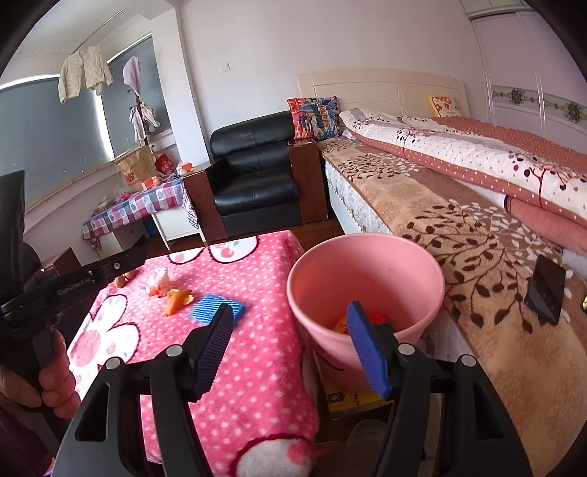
Measure the straight-line distance from the surface at <392, 137> to the surface at <244, 163>.
1) 4.09 m
2) 1.19 m
3) 7.58 m
4) 2.21 m
2
What's the camera's distance to the surface at <244, 163>?
1) 1.68 m
2) 3.92 m
3) 5.99 m
4) 2.57 m
1
How far into the scene is the surface at <392, 137>, counting from the camera?
1) 0.83 m
2) 0.57 m
3) 1.21 m
1
